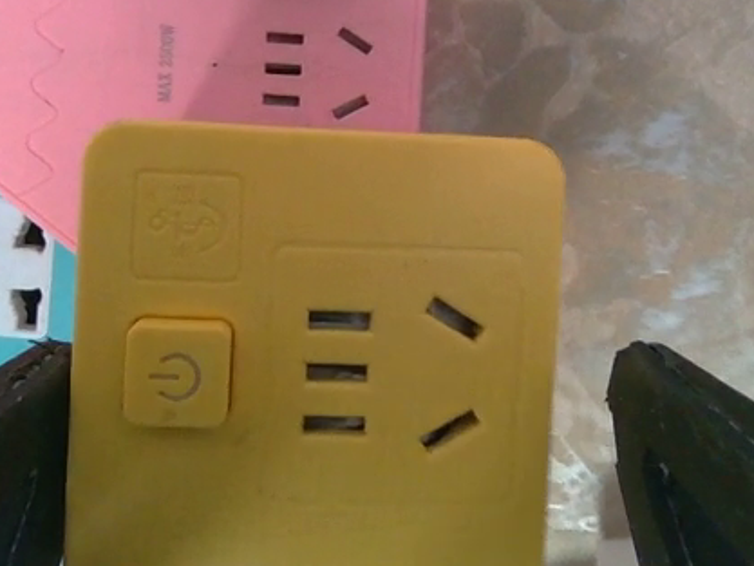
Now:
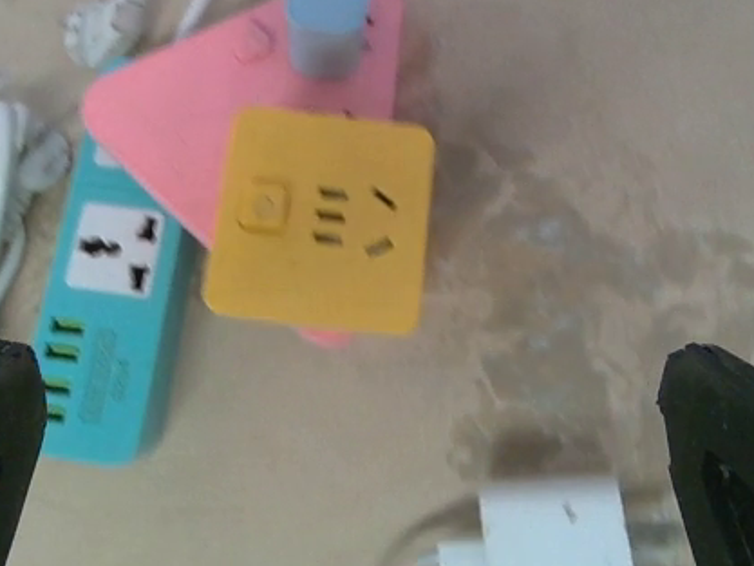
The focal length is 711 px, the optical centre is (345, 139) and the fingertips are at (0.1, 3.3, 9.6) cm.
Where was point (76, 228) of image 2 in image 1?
out of view
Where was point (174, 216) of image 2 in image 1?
[53, 236]
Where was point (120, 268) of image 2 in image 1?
out of view
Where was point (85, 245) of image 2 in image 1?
out of view
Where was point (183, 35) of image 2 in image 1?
out of view
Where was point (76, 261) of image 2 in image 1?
out of view
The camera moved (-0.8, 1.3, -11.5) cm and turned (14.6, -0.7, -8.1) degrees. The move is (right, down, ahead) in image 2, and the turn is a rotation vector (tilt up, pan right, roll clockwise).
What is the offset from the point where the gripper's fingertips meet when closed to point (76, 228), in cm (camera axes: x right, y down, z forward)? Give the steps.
Match in image 1: out of view, so can't triangulate
Depth ≈ 28.2 cm
Right of the camera = (x − centre x) × depth / focal length = (76 − 345) × 28.2 / 711 = -10.7 cm
Down from the camera = (y − centre y) × depth / focal length = (228 − 139) × 28.2 / 711 = 3.5 cm
From the fingertips = (right, down, depth) − fingertips = (-10.7, 3.5, 28.2) − (0.1, 3.3, 9.6) = (-10.8, 0.2, 18.6) cm
Between the fingers? no
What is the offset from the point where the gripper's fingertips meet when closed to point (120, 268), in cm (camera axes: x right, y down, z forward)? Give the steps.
Match in image 1: out of view, so can't triangulate
Depth ≈ 27.6 cm
Right of the camera = (x − centre x) × depth / focal length = (120 − 345) × 27.6 / 711 = -8.7 cm
Down from the camera = (y − centre y) × depth / focal length = (268 − 139) × 27.6 / 711 = 5.0 cm
From the fingertips = (right, down, depth) − fingertips = (-8.7, 5.0, 27.6) − (0.1, 3.3, 9.6) = (-8.8, 1.7, 18.0) cm
Between the fingers? no
